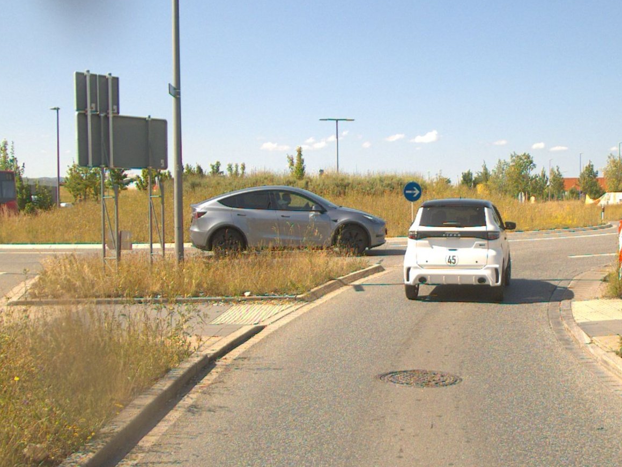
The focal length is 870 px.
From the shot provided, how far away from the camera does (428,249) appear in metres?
12.8

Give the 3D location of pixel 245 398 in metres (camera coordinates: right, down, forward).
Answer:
(-0.50, 1.22, 6.84)

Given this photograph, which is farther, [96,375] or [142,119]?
[142,119]

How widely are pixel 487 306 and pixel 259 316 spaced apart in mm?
3270

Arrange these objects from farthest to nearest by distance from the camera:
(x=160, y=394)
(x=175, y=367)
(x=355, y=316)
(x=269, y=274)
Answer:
(x=269, y=274) → (x=355, y=316) → (x=175, y=367) → (x=160, y=394)

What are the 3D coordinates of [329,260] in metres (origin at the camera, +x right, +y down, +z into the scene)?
(0.32, 0.44, 14.83)

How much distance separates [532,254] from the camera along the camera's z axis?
19.7m

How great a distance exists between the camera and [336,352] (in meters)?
8.81

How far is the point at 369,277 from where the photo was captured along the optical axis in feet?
51.5

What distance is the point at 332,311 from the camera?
476 inches

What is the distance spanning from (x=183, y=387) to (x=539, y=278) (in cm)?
950

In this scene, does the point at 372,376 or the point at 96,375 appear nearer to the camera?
the point at 96,375

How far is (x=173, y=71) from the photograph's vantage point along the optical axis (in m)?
14.4

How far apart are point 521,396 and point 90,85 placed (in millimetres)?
10753

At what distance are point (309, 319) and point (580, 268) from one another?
7.72 metres

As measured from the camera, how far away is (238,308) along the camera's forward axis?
12.3 meters

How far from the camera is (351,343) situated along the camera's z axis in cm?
954

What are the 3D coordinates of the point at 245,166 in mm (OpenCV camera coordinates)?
(-2866, -2800, 38379)

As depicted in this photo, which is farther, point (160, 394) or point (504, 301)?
point (504, 301)

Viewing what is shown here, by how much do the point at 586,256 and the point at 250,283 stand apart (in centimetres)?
881

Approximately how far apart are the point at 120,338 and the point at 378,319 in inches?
187

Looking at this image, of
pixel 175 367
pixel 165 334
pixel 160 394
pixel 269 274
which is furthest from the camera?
pixel 269 274

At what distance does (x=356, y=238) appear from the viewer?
2037 cm
